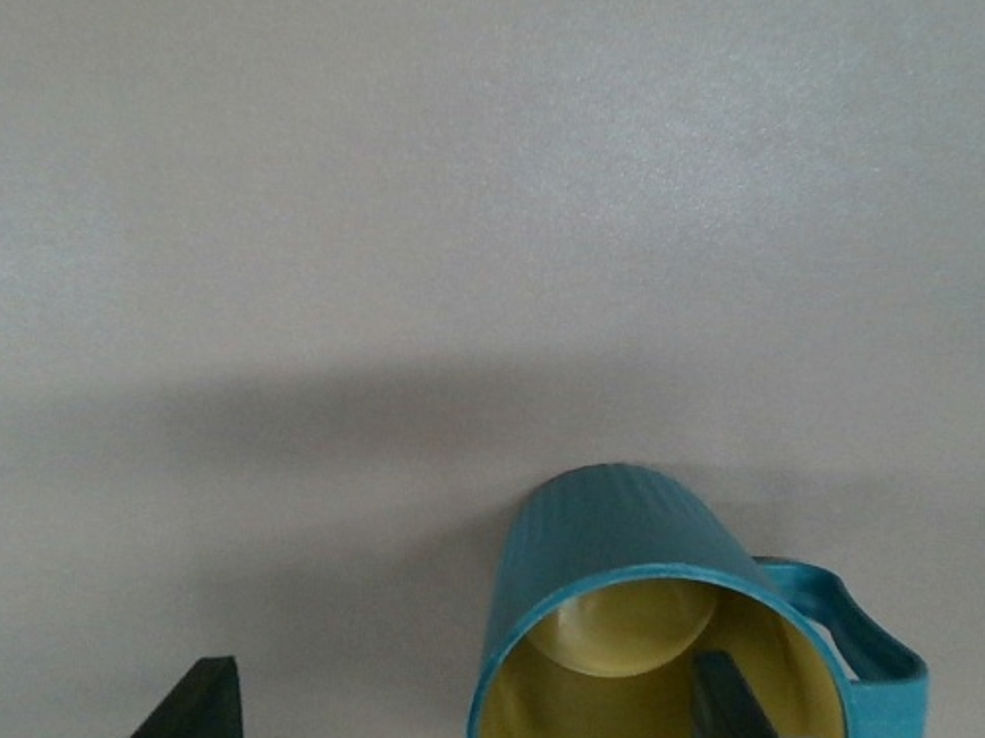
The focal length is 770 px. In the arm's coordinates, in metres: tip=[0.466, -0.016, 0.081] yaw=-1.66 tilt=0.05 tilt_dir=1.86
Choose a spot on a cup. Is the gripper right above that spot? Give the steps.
Cup: pixel (620, 545)
Where the gripper would land: (465, 667)
Error right in the image ≈ 0.034 m
Error up in the image ≈ 0.024 m
Image right, in the arm's axes = (cos(yaw), sin(yaw)) = (cos(-1.66), sin(-1.66)) = (-0.089, -0.996)
Image up, in the arm's axes = (-sin(yaw), cos(yaw)) = (0.996, -0.089)
Move = error right × image right + error up × image up = 0.034 × (-0.089, -0.996) + 0.024 × (0.996, -0.089) = (0.021, -0.036) m
Goal = tip + move = (0.466, -0.016) + (0.021, -0.036) = (0.487, -0.052) m
Length of the move = √(0.021² + (-0.036)²) = 0.042 m
Lined up (within 0.02 m)? 0.042 ≥ 0.02, so no
